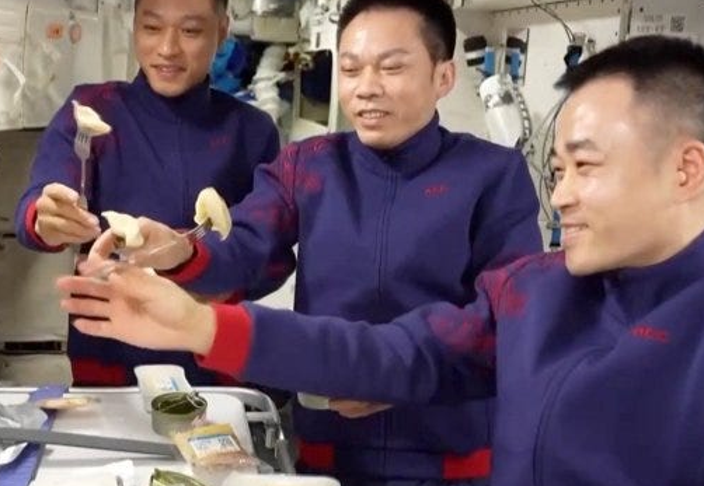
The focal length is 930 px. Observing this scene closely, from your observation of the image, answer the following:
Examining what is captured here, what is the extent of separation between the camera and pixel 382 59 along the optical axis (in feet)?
5.91

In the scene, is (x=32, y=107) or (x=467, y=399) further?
(x=32, y=107)

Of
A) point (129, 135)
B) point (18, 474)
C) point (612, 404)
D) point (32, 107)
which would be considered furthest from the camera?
point (32, 107)

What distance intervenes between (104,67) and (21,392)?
2223 millimetres

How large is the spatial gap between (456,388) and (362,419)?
1.07ft

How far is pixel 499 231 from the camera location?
182 cm

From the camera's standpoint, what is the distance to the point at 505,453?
1253 mm

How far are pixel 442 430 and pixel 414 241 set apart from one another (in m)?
0.37

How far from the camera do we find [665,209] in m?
1.16

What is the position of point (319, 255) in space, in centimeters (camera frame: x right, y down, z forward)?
(-6, 3, 183)

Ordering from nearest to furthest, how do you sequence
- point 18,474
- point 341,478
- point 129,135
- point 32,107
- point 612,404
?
point 612,404
point 18,474
point 341,478
point 129,135
point 32,107

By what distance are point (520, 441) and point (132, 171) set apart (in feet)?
4.15

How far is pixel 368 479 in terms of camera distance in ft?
5.89

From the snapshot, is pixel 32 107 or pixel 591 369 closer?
pixel 591 369

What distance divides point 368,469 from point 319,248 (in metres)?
0.44

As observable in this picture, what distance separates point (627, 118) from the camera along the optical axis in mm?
1158

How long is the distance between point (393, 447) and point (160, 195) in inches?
32.1

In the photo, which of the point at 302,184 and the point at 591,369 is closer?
the point at 591,369

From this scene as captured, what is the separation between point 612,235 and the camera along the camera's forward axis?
1.18 metres

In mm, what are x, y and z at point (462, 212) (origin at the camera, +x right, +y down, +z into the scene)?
(213, -60, 1780)

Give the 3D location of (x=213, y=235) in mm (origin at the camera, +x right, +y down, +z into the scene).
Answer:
(-267, -13, 1810)

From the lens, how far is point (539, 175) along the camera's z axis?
430cm

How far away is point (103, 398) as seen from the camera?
1.91 m
